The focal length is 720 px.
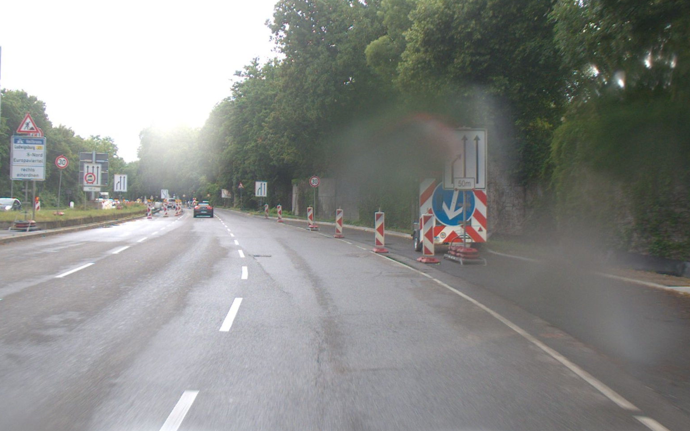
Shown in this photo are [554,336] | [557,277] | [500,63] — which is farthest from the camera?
[500,63]

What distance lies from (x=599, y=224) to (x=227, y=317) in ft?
48.7

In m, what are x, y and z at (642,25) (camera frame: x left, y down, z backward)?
(-6.45, -3.93, -15.70)

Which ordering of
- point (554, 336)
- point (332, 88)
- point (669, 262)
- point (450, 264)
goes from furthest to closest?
point (332, 88) > point (669, 262) > point (450, 264) > point (554, 336)

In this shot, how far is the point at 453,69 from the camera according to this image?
2826 centimetres

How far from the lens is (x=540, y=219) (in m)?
28.8

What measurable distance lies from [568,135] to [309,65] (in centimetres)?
3793

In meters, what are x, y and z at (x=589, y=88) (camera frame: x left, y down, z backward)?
(-9.99, -4.93, -29.58)

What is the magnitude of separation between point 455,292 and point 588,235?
10514 millimetres

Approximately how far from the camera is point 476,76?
29.2m

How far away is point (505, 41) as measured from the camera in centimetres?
2893

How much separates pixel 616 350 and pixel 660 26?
1024cm

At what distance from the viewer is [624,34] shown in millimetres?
16202

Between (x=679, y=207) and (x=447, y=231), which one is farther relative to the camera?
(x=447, y=231)

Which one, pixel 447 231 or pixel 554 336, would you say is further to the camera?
pixel 447 231

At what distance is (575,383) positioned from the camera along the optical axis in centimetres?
634

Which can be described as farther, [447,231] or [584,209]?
[447,231]

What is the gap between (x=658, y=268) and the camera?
2000 cm

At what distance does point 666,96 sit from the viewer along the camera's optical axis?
2422 centimetres

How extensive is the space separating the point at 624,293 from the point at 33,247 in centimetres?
1558

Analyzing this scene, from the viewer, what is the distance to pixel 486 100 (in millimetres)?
27934

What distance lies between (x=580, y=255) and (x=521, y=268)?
197 inches

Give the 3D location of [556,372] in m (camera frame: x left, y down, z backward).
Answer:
(-1.92, 1.36, -6.63)
